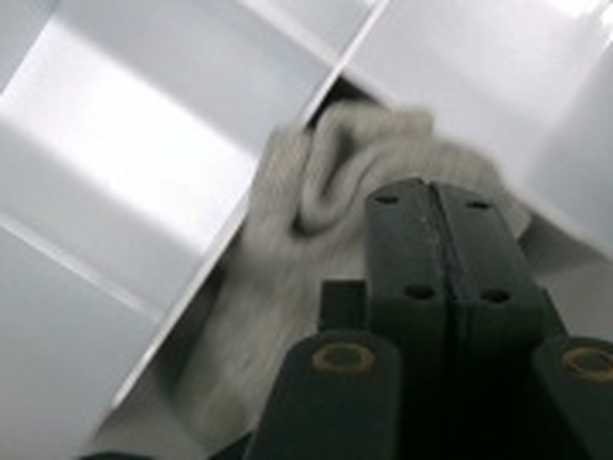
Say how much deeper pixel (90,362) sits than pixel (556,437). (Unit: metres) No need to be exact. about 0.08 metres
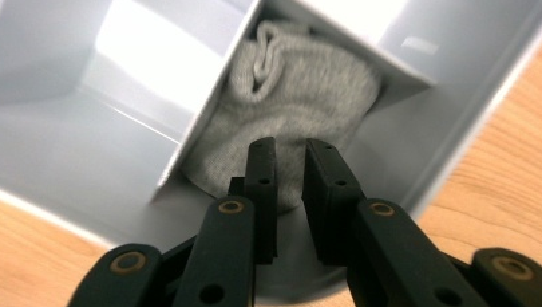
Say how much deeper the balled grey sock seen at (297,106) sits than pixel (435,184). (Unit: metres) No need to be exact. about 0.03 metres
